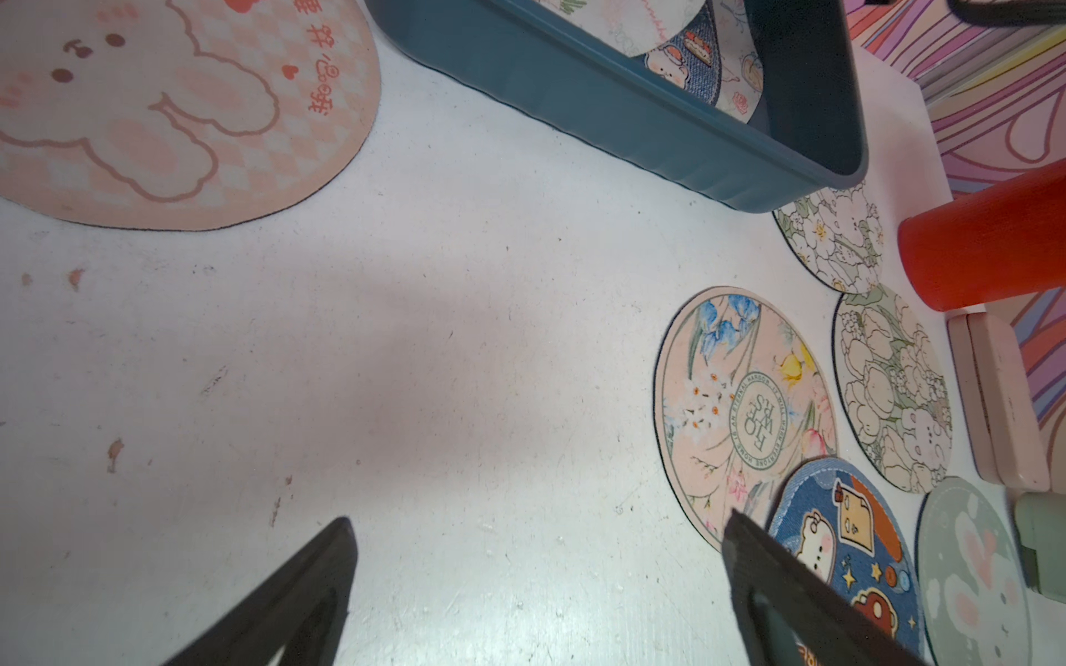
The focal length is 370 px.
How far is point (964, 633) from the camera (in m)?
0.302
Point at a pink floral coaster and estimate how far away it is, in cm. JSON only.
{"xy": [742, 396], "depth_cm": 26.2}
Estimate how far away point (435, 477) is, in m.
0.173
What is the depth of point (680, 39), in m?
0.311
